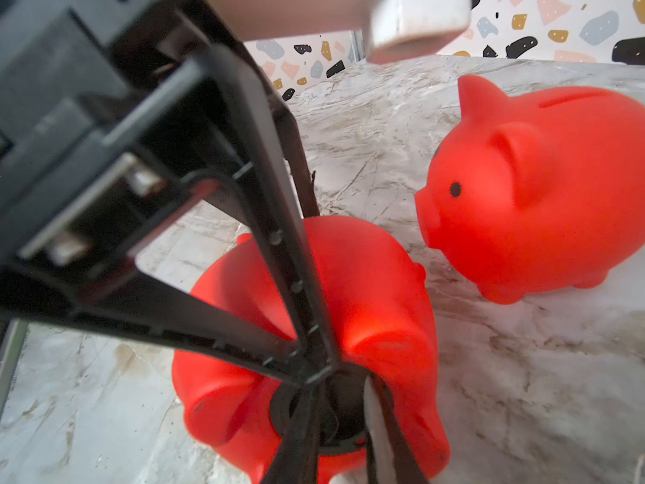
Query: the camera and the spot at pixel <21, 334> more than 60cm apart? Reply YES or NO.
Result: NO
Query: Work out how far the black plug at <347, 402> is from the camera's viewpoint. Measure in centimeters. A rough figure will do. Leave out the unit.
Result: 10
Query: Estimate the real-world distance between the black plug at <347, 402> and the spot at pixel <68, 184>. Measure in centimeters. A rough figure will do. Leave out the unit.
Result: 10
